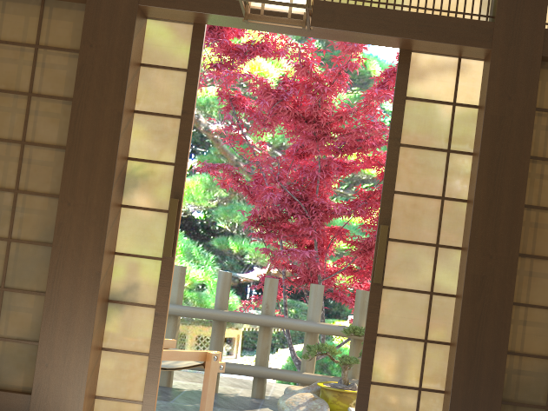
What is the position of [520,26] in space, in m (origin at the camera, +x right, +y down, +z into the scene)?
(1.24, -0.90, 3.84)

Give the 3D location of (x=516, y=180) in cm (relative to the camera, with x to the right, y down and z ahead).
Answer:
(120, -13, 377)

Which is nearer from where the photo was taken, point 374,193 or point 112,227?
point 112,227

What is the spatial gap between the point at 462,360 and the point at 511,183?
0.91 metres

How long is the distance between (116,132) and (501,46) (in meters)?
1.97

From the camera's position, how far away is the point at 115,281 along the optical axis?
4063 millimetres

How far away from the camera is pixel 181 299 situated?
21.8ft

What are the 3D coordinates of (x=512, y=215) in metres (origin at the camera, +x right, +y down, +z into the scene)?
(1.18, 0.05, 3.75)

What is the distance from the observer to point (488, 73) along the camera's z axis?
384 centimetres

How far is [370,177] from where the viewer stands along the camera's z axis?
33.7 feet

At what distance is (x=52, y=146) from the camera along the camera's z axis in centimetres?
403

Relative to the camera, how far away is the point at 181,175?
407 centimetres

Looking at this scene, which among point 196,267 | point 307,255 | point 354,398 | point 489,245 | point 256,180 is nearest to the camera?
point 489,245

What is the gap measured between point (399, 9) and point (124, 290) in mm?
2008

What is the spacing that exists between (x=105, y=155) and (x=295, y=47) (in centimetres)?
254

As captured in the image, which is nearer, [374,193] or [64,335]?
[64,335]

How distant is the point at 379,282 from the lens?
154 inches

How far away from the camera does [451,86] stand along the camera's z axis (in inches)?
159

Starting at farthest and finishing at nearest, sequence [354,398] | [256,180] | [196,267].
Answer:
[196,267]
[256,180]
[354,398]

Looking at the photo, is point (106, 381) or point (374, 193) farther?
point (374, 193)

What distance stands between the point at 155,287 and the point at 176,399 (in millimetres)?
2253

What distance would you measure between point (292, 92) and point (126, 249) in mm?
3184

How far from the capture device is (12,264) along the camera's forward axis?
3.99 meters
